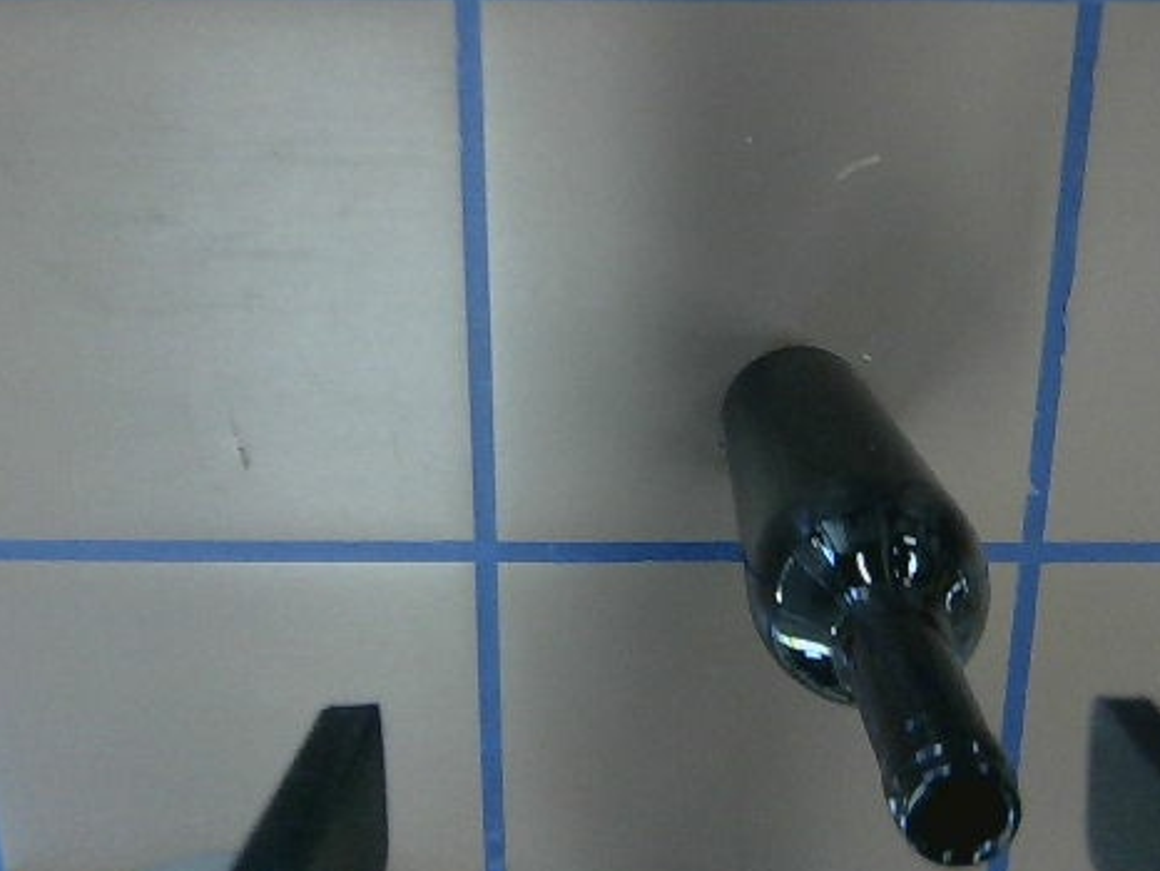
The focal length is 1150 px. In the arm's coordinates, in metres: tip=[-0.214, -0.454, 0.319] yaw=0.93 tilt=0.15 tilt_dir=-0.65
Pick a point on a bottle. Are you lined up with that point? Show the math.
Bottle: pixel (862, 553)
Where the gripper would land: (670, 255)
Offset right in the image ≈ 0.050 m
Offset up in the image ≈ -0.052 m
Image right, in the arm's axes = (cos(yaw), sin(yaw)) = (cos(0.93), sin(0.93)) = (0.598, 0.802)
Image up, in the arm's axes = (-sin(yaw), cos(yaw)) = (-0.802, 0.598)
Move = offset right * image right + offset up * image up = 0.050 * (0.598, 0.802) + (-0.052) * (-0.802, 0.598) = (0.072, 0.009) m
Goal = tip + move = (-0.214, -0.454) + (0.072, 0.009) = (-0.142, -0.445) m
Length of the move = sqrt(0.072^2 + 0.009^2) = 0.073 m
Lined up (within 0.02 m)? 0.073 >= 0.02, so no
